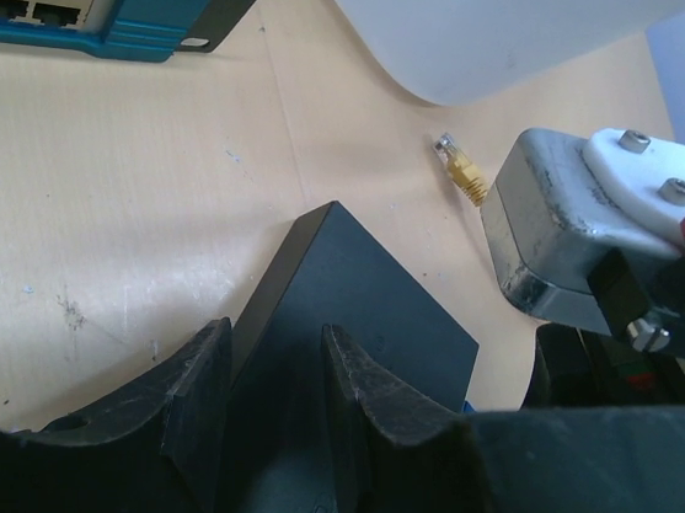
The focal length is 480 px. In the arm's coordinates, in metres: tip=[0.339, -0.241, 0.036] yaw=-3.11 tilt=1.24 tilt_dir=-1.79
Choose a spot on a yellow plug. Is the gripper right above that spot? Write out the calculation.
Yellow plug: at (464, 174)
Where the gripper would land: (278, 332)
Gap right in the picture: about 0.125 m
Gap up in the picture: about 0.097 m
Picture right, in the arm's axes = (cos(yaw), sin(yaw)) = (cos(-3.11), sin(-3.11)) = (-1.000, -0.032)
Picture up, in the arm's axes = (-sin(yaw), cos(yaw)) = (0.032, -1.000)
Move = gap right * picture right + gap up * picture up = 0.125 * (-1.000, -0.032) + 0.097 * (0.032, -1.000) = (-0.122, -0.101) m
New position = tip + move = (0.339, -0.241) + (-0.122, -0.101) = (0.217, -0.342) m
Length of the move = sqrt((-0.122)^2 + (-0.101)^2) = 0.158 m
Lined up (within 0.02 m)? 0.158 >= 0.02, so no
